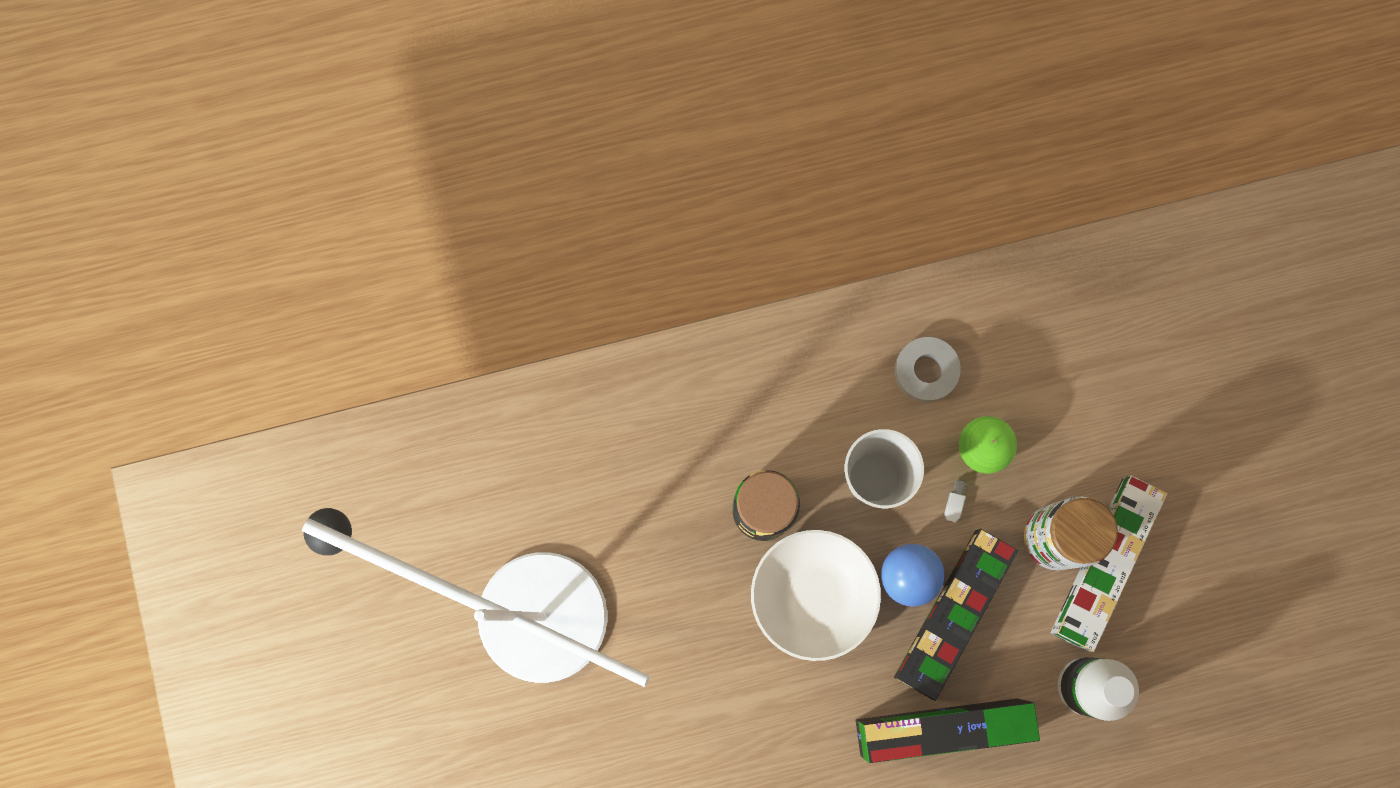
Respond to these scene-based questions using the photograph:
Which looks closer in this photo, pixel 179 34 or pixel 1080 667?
pixel 1080 667

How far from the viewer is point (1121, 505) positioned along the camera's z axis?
1704 millimetres

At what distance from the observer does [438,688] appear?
1.72 meters

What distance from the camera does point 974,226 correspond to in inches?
99.19

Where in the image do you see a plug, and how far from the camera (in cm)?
(955,502), 173.1 cm

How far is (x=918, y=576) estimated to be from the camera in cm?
166.5

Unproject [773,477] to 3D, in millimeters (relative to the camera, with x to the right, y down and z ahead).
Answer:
(75, 85, 1625)

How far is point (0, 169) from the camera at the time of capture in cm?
253.5

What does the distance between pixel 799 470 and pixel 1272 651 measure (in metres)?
0.55

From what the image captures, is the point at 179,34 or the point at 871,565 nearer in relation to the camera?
the point at 871,565

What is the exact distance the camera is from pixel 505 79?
255.5cm

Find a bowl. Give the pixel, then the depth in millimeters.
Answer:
(815, 595), 1725 millimeters

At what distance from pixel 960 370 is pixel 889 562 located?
22.9 centimetres

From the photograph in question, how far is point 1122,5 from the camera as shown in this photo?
2.57 metres

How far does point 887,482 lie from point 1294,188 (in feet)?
1.87

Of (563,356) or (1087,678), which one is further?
(563,356)

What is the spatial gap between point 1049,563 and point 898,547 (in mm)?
159

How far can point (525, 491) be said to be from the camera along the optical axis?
174.5cm

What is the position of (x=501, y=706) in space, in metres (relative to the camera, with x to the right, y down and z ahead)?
(-0.214, 0.336, 1.712)
